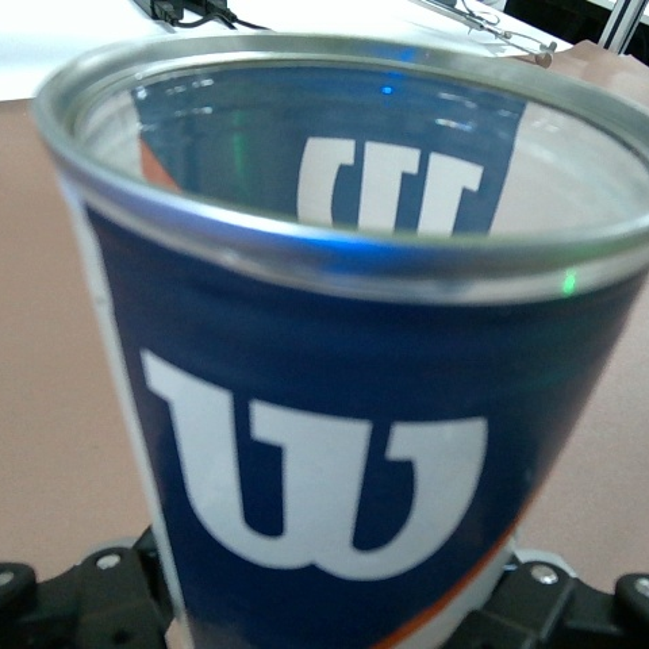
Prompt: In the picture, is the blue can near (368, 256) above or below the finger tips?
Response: above

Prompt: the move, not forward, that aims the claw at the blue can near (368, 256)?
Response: 1.1 cm right, 8.0 cm up

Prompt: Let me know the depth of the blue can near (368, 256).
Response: 6.6 cm

